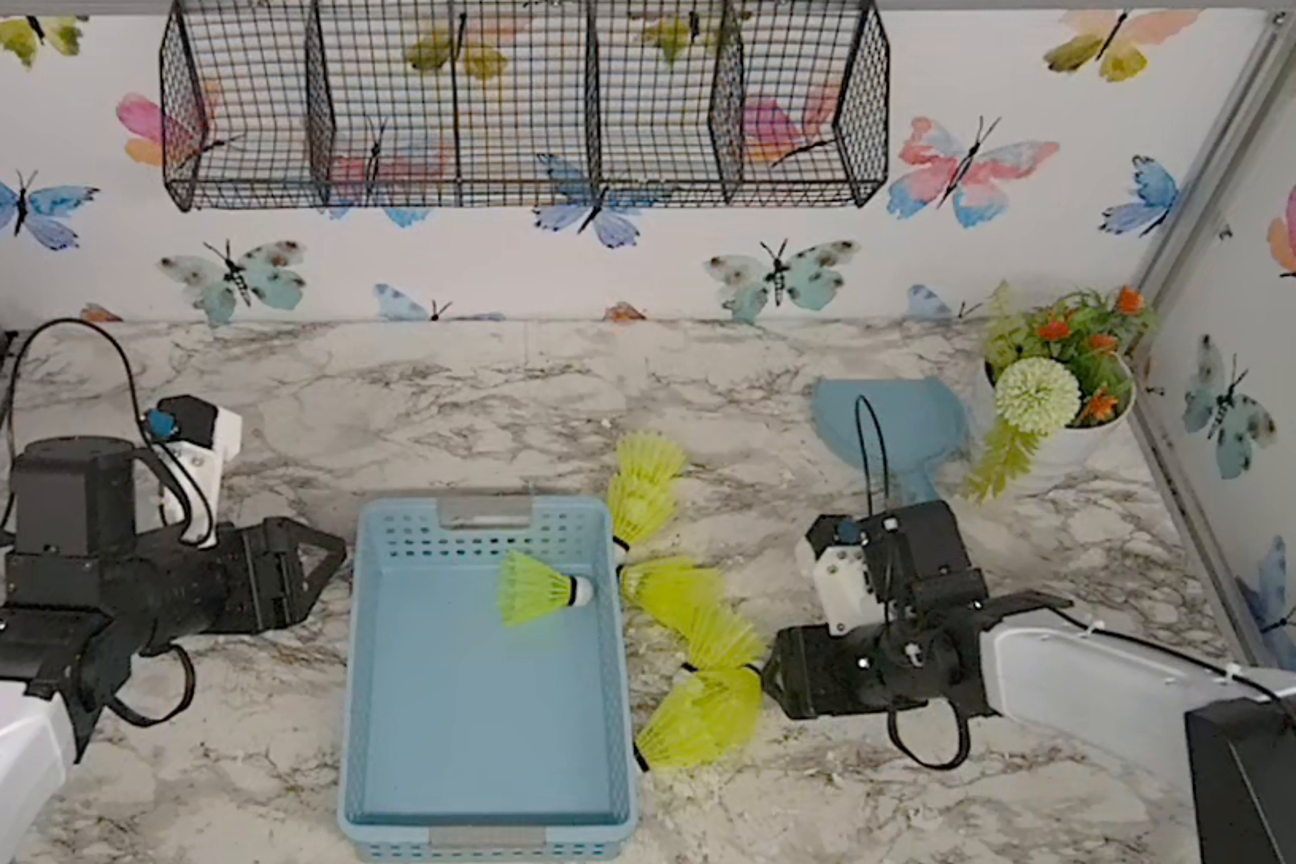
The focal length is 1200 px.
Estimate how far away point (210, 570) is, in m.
0.713
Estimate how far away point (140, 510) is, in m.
1.103
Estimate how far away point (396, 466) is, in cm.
113.8
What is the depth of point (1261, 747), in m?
0.494
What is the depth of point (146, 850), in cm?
90.1
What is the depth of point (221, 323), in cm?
125.8
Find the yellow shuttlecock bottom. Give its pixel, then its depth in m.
(528, 585), 0.997 m
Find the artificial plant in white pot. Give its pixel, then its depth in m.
(1061, 374), 0.988 m
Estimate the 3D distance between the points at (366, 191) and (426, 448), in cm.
25.1
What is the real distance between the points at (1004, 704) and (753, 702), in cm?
29.3
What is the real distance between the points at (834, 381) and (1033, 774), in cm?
42.6
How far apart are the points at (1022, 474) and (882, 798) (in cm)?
29.7
